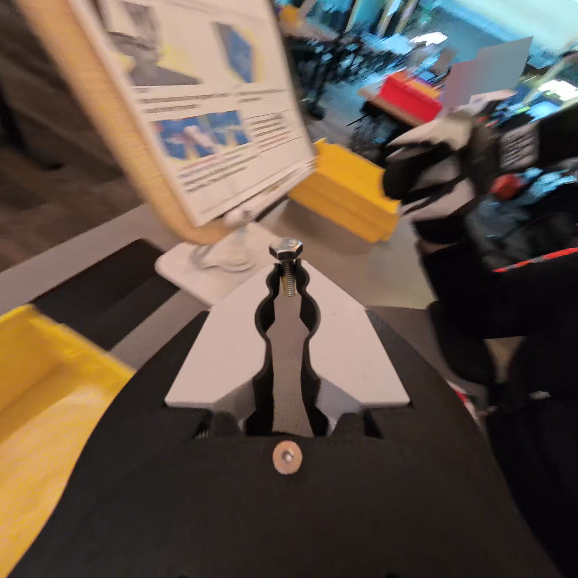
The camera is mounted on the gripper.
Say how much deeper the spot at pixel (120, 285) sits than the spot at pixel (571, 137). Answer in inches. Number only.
6
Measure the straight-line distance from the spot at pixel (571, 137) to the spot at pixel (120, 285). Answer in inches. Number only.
21
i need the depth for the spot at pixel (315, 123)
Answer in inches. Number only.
129
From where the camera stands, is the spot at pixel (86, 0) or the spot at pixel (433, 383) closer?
spot at pixel (433, 383)
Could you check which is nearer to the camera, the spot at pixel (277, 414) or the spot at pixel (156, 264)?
spot at pixel (277, 414)
